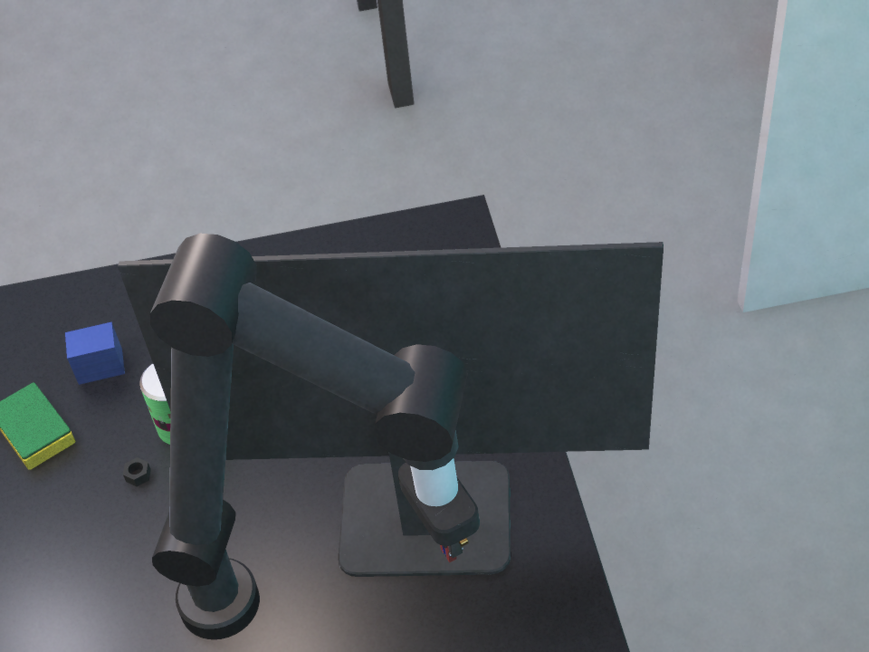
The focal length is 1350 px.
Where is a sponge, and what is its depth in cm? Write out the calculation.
Location: (33, 426)
Endpoints: (9, 442), (54, 409)
Size in the image = √((54 - 9)² + (442 - 409)²) = 56 px
Physical size ≈ 7.4 cm
Distance from the camera = focal length × physical size / size in the image = 1350 × 7.4 / 56 = 178.4 cm
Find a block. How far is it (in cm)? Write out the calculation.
Location: (94, 353)
Endpoints: (88, 327), (100, 379)
Size in the image = √((100 - 88)² + (379 - 327)²) = 53 px
Physical size ≈ 7.7 cm
Distance from the camera = focal length × physical size / size in the image = 1350 × 7.7 / 53 = 196.1 cm
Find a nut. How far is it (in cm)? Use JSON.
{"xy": [135, 466], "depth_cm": 183.9}
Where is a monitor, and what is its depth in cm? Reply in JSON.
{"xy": [518, 349], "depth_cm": 148.8}
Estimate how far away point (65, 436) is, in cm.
186.3
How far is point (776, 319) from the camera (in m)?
2.800
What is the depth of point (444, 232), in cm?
210.3
